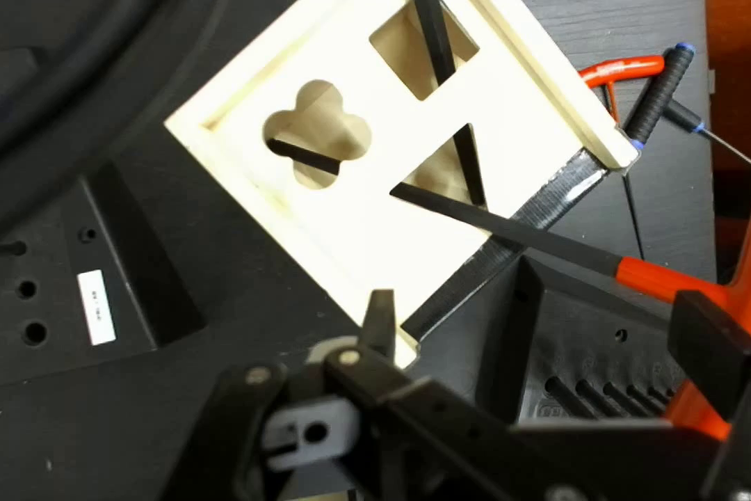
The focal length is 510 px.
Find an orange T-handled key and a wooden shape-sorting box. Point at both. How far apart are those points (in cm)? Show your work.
Orange T-handled key: at (628, 68), depth ~ 34.4 cm
Wooden shape-sorting box: at (328, 88), depth ~ 21.4 cm
Difference in the image plane ~ 18.3 cm
Depth difference = 34.4 - 21.4 = 13.0 cm
Total distance = sqrt(difference in the image plane**2 + depth difference**2) = sqrt(18.3**2 + 13.0**2) = 22.4 cm
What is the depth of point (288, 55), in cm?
20.2
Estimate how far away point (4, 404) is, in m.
0.336
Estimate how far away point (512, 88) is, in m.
0.214
